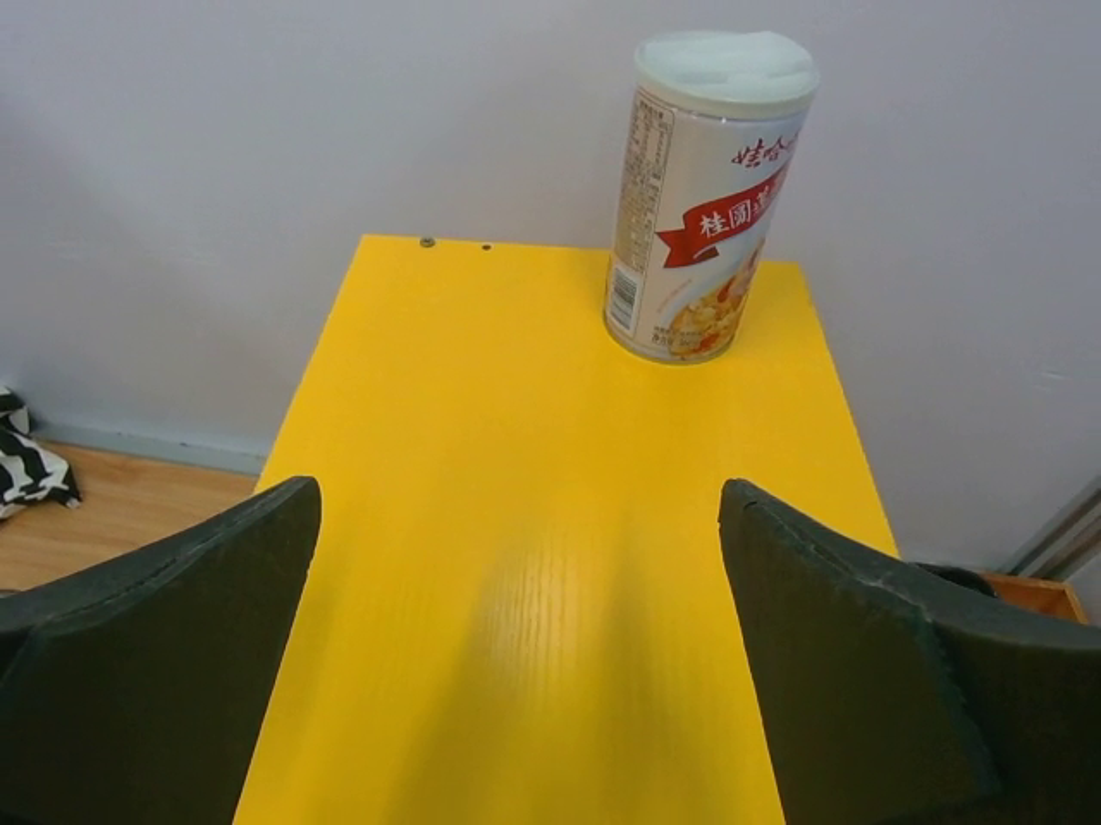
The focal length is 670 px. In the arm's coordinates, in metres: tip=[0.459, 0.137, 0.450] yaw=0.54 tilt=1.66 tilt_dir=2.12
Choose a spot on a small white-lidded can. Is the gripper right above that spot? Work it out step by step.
Small white-lidded can: pixel (719, 95)
Going straight down, the gripper lands at: (512, 663)
Offset right in the picture ~ 0.061 m
Offset up in the picture ~ 0.135 m
Picture right, in the arm's axes = (cos(yaw), sin(yaw)) = (cos(0.54), sin(0.54)) = (0.858, 0.514)
Picture up, in the arm's axes = (-sin(yaw), cos(yaw)) = (-0.514, 0.858)
Move = offset right * picture right + offset up * picture up = 0.061 * (0.858, 0.514) + 0.135 * (-0.514, 0.858) = (-0.017, 0.147) m
Target = tip + move = (0.459, 0.137) + (-0.017, 0.147) = (0.442, 0.284) m
Length of the move = sqrt((-0.017)**2 + 0.147**2) = 0.148 m
Lined up (within 0.02 m)? 0.148 >= 0.02, so no
